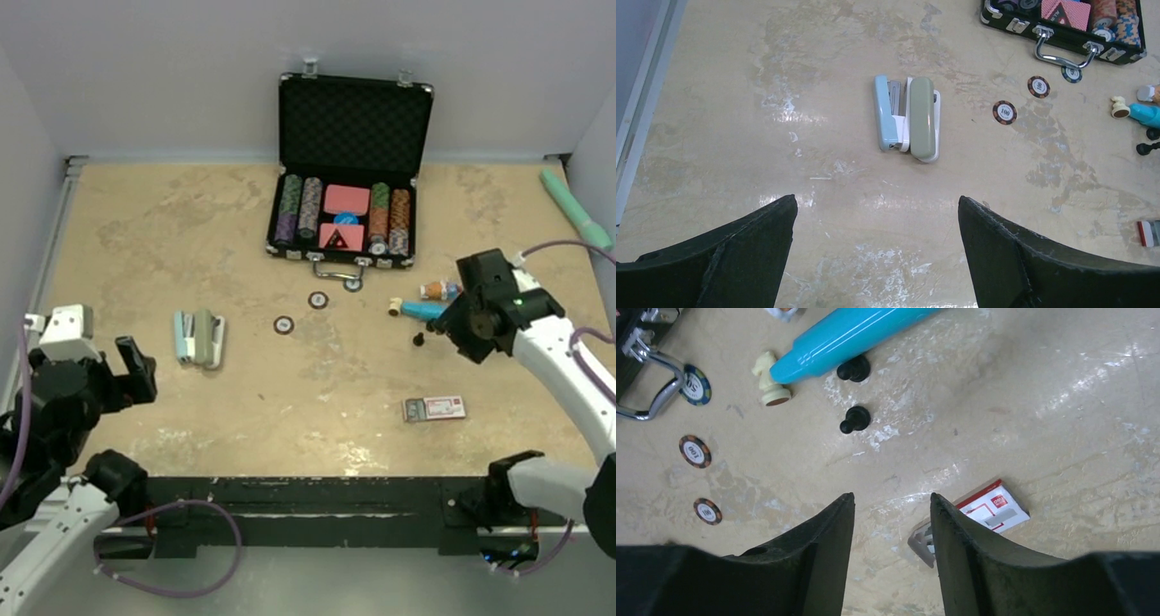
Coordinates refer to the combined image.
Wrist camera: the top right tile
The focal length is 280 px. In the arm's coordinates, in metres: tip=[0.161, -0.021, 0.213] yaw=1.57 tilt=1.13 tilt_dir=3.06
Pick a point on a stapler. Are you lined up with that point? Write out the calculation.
Stapler: at (908, 118)
Going straight down, the gripper lands at: (856, 220)
Error right in the picture ≈ 0.060 m
Error up in the picture ≈ 0.127 m
Picture right, in the arm's axes = (cos(yaw), sin(yaw)) = (cos(1.57), sin(1.57)) = (0.001, 1.000)
Picture up, in the arm's axes = (-sin(yaw), cos(yaw)) = (-1.000, 0.001)
Move = error right × picture right + error up × picture up = 0.060 × (0.001, 1.000) + 0.127 × (-1.000, 0.001) = (-0.127, 0.060) m
Target = tip + move = (0.161, -0.021) + (-0.127, 0.060) = (0.034, 0.039) m
Distance to move = √((-0.127)² + 0.060²) = 0.140 m
Lined up (within 0.02 m)? 0.140 ≥ 0.02, so no
